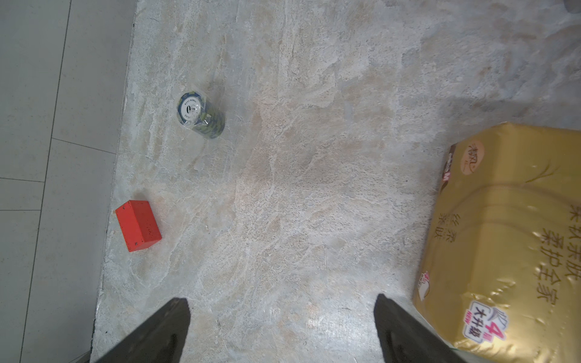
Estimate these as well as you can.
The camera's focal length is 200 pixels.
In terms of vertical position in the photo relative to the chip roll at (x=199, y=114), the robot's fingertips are further down.
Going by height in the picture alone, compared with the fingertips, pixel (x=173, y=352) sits lower.
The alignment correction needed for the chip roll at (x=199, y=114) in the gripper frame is 94mm left and 56mm up.
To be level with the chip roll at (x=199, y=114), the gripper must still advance 176mm.
